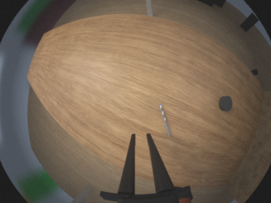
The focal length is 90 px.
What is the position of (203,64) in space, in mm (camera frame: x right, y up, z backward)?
(182, 102, -187)

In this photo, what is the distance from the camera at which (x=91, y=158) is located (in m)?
1.17

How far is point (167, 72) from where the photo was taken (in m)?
0.21

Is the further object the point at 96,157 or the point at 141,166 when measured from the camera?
the point at 96,157

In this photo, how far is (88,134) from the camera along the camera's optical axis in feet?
0.81

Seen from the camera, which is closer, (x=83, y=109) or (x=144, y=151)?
(x=144, y=151)

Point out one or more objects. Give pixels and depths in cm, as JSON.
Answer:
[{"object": "cap", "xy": [225, 103], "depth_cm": 15.4}]

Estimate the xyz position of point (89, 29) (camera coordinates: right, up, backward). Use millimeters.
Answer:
(-188, 292, -261)

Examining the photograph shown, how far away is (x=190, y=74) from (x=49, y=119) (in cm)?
248.5

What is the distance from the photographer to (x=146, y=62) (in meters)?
0.22

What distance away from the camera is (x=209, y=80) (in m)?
0.18

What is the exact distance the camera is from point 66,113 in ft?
0.88

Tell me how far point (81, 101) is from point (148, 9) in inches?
59.72

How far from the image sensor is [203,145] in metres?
0.18

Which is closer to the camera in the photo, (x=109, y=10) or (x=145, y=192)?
(x=145, y=192)

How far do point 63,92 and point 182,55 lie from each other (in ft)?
1.35

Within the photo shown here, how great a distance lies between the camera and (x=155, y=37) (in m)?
0.21

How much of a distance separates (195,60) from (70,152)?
2.10 metres
